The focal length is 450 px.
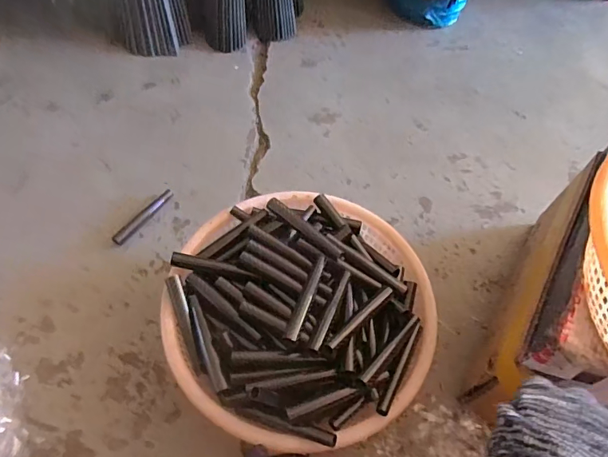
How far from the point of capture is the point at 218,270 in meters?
0.692

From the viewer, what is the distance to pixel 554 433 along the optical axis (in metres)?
0.214

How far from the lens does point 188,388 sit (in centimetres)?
60.2

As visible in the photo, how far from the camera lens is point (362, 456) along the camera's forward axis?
0.687 meters

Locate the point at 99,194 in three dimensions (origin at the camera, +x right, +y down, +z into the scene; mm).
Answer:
(-403, -67, 896)

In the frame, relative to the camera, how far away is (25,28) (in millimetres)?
1194

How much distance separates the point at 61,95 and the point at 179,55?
0.300 meters

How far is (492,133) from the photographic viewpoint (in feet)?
3.574

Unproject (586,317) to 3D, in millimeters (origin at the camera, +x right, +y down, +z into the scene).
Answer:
(317, 100, 511)

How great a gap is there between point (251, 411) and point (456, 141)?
0.766 meters

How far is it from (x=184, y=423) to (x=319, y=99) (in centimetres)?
75.9

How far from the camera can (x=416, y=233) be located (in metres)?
0.920

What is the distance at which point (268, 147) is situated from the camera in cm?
101.8

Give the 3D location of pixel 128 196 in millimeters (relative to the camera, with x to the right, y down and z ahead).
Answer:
(-349, -63, 902)

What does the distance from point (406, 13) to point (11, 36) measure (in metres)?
1.044

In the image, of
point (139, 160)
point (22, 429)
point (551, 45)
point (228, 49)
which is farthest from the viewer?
point (551, 45)

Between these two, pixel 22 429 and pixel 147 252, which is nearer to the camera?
pixel 22 429

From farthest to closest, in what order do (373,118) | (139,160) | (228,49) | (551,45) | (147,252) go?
(551,45) > (228,49) > (373,118) > (139,160) > (147,252)

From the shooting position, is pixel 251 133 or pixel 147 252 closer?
pixel 147 252

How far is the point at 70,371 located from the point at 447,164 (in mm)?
845

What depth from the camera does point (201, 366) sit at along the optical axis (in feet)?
2.128

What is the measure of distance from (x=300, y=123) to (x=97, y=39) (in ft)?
1.905

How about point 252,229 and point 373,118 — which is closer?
point 252,229
